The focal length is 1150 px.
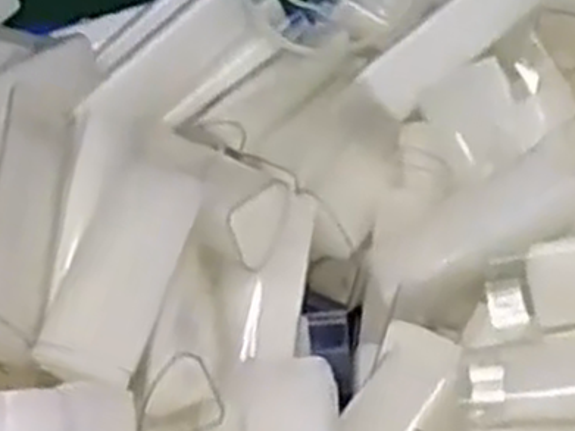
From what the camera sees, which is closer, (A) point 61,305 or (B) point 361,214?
(A) point 61,305

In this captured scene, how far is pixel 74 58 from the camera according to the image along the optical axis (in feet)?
1.05

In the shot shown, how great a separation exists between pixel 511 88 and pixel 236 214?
0.275 ft

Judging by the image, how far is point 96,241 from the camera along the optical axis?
26.2cm

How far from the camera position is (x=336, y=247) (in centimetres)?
30.0

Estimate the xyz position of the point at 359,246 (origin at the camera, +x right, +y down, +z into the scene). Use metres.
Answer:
(0.019, 0.008, 0.302)

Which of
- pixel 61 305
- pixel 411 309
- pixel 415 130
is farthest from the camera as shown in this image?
pixel 415 130

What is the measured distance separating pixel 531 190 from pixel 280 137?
7.5cm

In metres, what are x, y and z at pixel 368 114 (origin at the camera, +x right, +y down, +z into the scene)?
(0.023, -0.029, 0.328)

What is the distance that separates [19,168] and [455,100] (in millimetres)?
114

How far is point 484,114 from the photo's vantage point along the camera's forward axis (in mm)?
300

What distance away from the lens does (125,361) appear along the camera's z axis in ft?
0.81

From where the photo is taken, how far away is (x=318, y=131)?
0.32 m

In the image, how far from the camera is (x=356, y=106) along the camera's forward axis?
0.33 metres

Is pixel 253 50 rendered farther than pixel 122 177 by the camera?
Yes

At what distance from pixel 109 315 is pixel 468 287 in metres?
0.09

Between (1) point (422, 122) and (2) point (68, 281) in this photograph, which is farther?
(1) point (422, 122)

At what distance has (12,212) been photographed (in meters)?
0.26

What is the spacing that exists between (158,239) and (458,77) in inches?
3.66

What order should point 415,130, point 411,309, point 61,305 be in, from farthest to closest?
1. point 415,130
2. point 411,309
3. point 61,305

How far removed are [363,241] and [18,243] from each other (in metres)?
0.09

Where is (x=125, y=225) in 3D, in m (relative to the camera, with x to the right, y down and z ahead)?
(-0.038, 0.002, 0.266)

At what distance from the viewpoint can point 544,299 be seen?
0.28 metres
